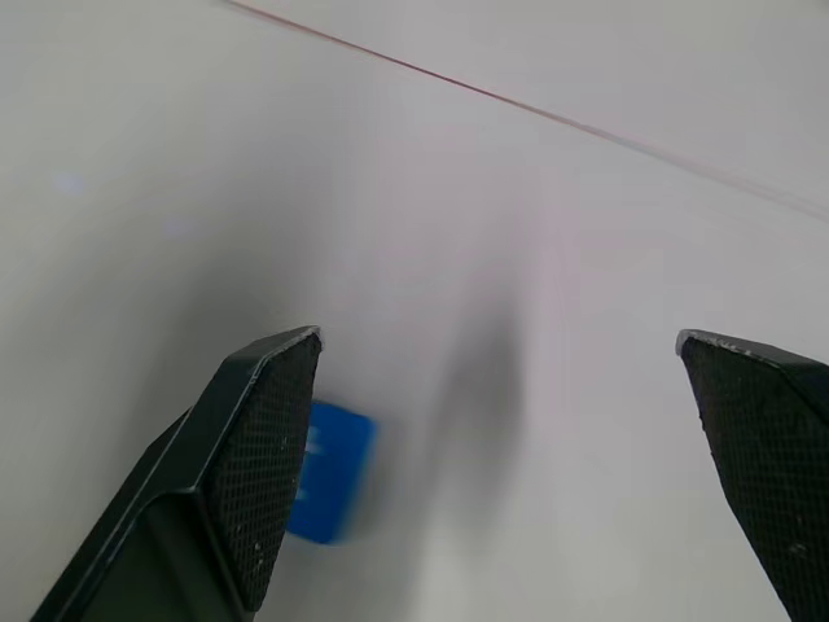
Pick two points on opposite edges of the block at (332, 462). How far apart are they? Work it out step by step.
Actual size ≈ 3.2 cm
Endpoints: (313, 542), (346, 410)
Size in the image = √((346 − 313)² + (542 − 410)²) = 136 px
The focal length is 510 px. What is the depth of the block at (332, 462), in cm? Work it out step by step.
Depth = focal length × actual size / size in the image = 510 × 3.2 / 136 = 12.0 cm
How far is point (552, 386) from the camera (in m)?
0.158
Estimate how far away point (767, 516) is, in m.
0.072
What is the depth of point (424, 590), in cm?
12.3
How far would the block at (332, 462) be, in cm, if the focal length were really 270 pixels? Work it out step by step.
Depth = focal length × actual size / size in the image = 270 × 3.2 / 136 = 6.4 cm
